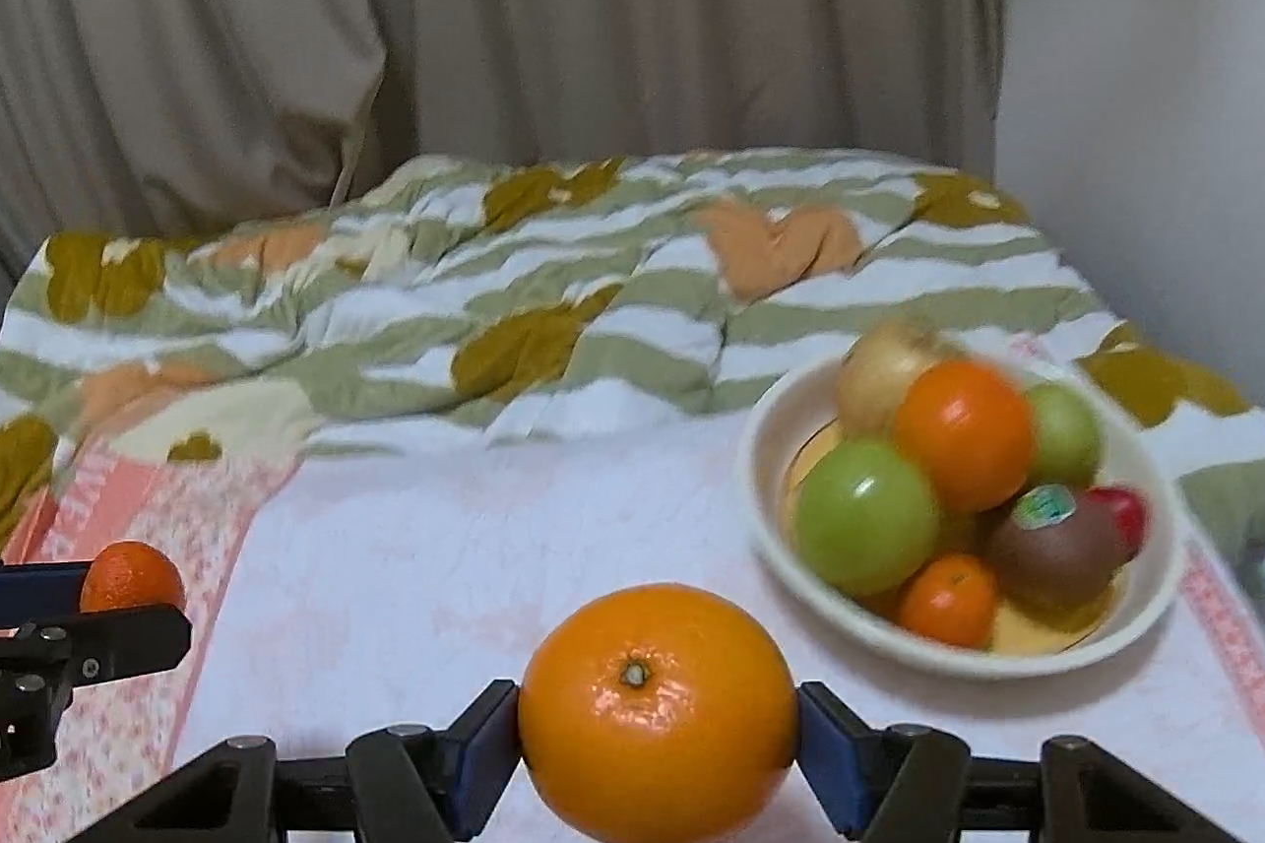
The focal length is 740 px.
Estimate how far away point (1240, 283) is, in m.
0.64
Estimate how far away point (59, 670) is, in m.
0.12
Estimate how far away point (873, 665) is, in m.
0.27
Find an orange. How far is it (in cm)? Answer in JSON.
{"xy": [656, 708], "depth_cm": 11.7}
